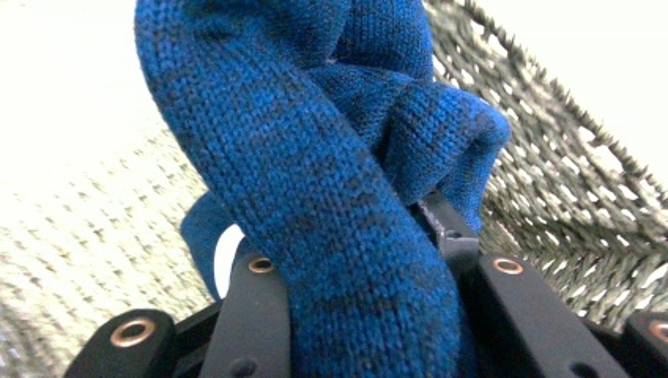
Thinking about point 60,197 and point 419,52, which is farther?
point 60,197

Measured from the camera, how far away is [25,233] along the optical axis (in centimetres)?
20.0

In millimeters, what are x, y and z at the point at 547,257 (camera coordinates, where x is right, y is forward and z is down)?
(121, 193, 39)

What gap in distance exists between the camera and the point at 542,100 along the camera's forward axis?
0.411ft

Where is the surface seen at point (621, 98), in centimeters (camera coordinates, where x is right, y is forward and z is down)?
(21.4, 25.2, -6.8)

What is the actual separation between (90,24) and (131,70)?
42 millimetres

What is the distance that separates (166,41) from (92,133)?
0.191 metres

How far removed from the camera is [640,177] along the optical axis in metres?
0.117

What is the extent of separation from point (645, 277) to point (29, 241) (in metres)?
0.311

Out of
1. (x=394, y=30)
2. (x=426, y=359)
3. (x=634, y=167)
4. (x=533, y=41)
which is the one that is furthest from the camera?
(x=533, y=41)

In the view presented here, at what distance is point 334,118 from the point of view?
7.0 centimetres

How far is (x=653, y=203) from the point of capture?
0.120 metres

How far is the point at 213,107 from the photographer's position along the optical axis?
66mm

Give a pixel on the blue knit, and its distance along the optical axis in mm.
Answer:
(315, 181), 66 mm

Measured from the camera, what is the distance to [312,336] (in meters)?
0.062

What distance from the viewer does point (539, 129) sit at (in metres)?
0.139

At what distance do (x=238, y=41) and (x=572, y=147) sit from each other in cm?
12.7

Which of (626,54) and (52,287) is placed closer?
(52,287)
